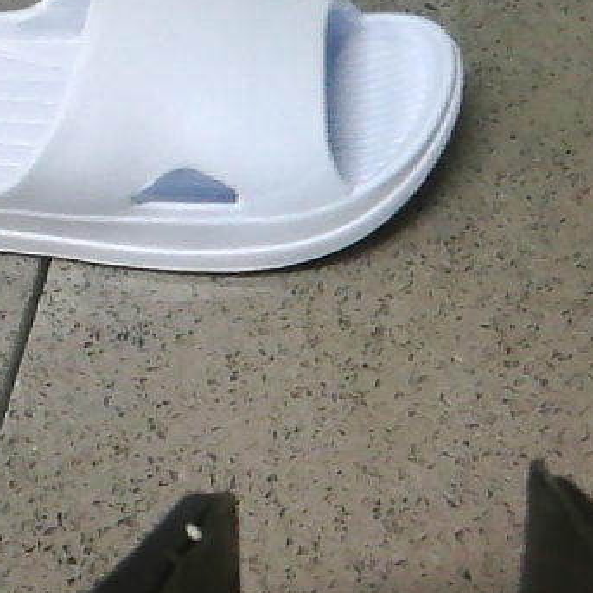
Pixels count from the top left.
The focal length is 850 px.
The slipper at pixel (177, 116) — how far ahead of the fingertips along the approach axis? 0.158 m
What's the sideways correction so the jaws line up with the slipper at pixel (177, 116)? 0.058 m to the left
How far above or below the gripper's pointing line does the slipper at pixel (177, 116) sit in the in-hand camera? 0.038 m up
